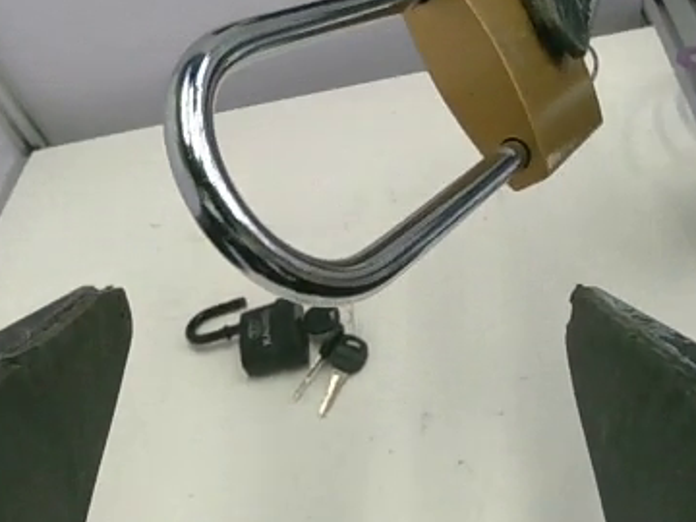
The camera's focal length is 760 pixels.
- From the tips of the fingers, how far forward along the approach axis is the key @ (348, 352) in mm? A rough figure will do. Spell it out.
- One hundred ninety-eight millimetres.
